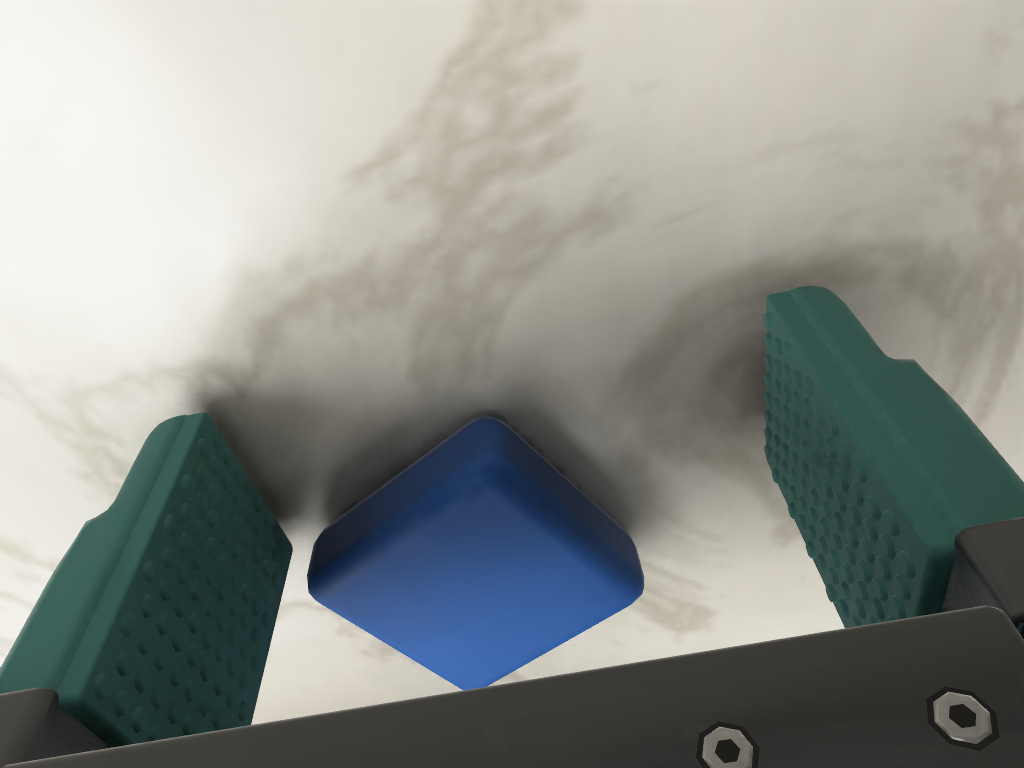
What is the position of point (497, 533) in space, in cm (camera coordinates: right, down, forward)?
(-0.3, 2.7, 12.8)

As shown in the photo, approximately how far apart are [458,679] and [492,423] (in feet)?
0.196

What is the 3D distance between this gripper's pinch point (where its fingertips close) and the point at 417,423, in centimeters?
1.7

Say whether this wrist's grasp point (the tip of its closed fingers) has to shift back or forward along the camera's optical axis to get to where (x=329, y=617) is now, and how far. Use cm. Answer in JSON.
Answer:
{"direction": "forward", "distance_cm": 3.5}

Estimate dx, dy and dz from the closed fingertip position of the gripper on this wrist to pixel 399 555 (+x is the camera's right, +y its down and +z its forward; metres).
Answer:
(-0.018, 0.022, -0.001)

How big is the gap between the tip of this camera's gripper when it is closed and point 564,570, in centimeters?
2.8

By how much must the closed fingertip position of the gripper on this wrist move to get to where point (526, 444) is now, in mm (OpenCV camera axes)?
(5, 2, 4)

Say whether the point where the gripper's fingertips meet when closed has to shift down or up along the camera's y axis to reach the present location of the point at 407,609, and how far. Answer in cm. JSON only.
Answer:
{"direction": "down", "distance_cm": 3.4}

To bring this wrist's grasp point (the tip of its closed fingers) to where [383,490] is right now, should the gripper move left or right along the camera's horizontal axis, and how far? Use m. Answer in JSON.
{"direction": "left", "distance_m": 0.023}

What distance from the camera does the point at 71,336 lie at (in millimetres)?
121

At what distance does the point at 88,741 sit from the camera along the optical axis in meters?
0.087

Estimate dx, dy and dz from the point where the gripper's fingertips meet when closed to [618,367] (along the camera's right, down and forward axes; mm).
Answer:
(21, -12, 1)

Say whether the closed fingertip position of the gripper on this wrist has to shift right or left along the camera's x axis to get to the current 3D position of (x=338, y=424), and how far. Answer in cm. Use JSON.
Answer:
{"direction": "left", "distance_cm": 3.0}

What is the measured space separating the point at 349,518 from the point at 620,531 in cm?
5.4

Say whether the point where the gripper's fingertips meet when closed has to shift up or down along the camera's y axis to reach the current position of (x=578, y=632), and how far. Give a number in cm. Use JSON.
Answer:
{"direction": "down", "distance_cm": 4.1}

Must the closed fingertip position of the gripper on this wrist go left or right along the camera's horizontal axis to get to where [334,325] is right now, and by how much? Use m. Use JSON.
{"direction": "left", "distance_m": 0.028}

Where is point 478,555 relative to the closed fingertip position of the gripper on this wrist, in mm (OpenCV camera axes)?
(-4, 22, 0)

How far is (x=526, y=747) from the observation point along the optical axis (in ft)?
0.198

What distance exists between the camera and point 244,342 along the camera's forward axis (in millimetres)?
124

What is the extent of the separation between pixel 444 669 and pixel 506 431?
5.6cm
